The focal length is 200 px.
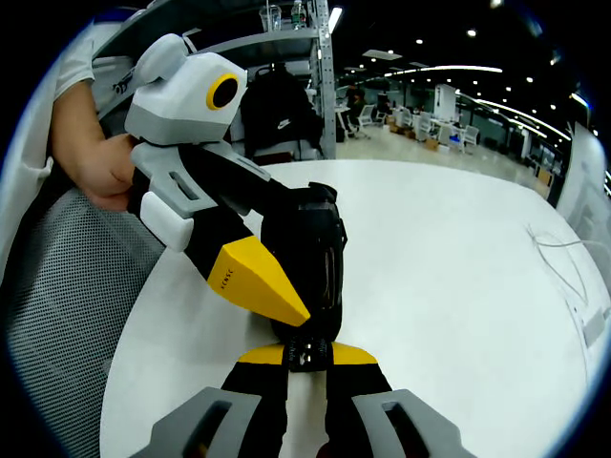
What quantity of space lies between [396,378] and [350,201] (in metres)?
0.224

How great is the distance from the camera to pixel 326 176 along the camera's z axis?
343mm

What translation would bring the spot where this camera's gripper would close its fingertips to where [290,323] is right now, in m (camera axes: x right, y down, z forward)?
(-0.012, -0.024, -0.037)

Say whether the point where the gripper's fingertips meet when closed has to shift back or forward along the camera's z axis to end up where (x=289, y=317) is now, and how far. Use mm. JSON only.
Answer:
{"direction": "back", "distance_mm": 39}

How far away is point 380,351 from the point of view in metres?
0.118

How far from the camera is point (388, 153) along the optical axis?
253.9cm

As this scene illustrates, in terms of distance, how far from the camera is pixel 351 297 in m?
0.156

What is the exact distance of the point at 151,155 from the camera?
7.9cm

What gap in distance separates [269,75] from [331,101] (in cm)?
34.1

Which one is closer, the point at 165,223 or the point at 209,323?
the point at 165,223

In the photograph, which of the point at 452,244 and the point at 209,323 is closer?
the point at 209,323

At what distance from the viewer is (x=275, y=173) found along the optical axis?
384 mm

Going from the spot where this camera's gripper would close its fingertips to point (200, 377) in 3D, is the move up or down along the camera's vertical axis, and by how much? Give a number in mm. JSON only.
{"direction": "down", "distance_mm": 33}

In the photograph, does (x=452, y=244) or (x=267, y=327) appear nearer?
(x=267, y=327)

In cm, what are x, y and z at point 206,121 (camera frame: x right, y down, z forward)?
(-6.4, -7.8, 10.0)

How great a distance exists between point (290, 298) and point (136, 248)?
0.244 m

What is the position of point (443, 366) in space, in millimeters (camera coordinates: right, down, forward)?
(97, 88, 100)

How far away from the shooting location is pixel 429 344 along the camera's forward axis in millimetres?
116

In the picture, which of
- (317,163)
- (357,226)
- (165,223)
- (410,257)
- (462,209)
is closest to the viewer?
(165,223)

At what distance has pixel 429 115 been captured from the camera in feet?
8.219

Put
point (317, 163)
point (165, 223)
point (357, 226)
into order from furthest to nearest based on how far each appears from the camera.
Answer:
point (317, 163)
point (357, 226)
point (165, 223)

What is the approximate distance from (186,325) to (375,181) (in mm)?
337

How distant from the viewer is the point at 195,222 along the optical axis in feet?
0.256

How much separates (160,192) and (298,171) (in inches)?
13.02

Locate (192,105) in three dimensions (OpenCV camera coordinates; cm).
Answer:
(-6.4, -7.6, 7.9)

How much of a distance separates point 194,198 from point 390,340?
5.96 inches

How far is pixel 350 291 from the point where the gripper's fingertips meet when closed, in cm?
5.2
